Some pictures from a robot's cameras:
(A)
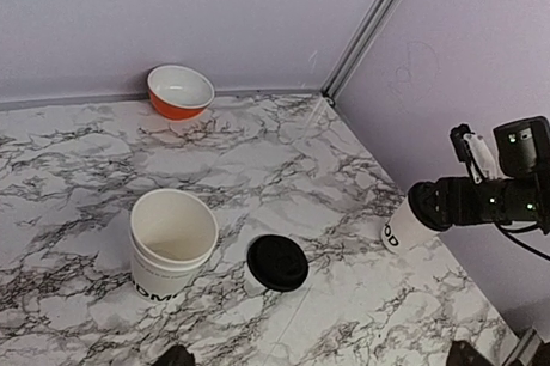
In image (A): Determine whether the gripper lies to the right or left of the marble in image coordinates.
Right.
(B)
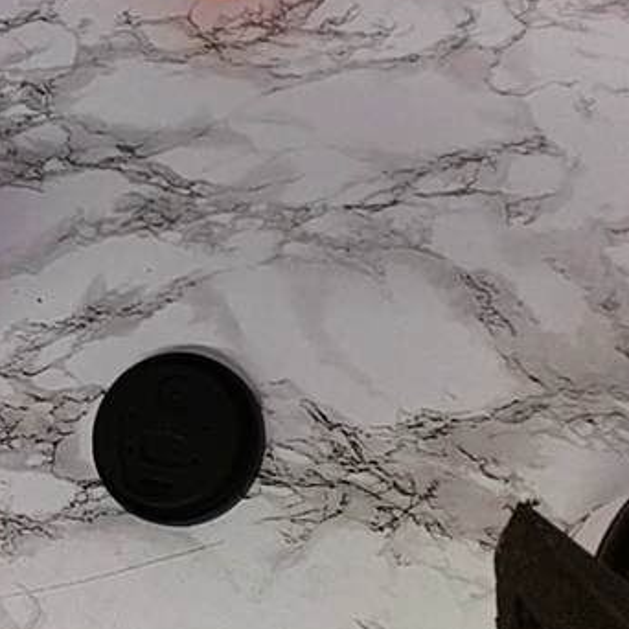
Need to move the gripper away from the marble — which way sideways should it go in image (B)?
Left.
